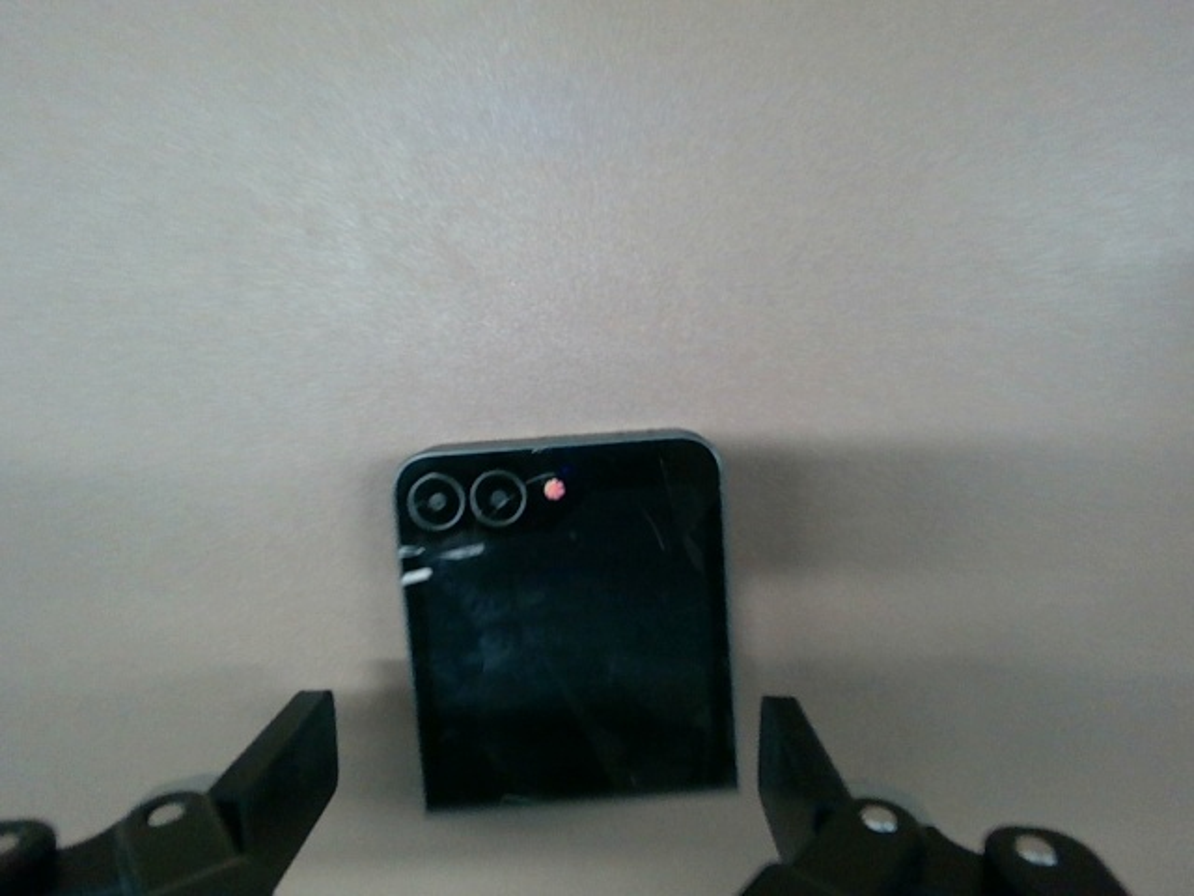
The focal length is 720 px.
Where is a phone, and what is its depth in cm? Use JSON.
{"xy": [562, 560], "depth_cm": 16.0}
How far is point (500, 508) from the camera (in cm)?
15.9
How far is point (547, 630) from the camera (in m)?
0.162
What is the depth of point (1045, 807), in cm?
18.2
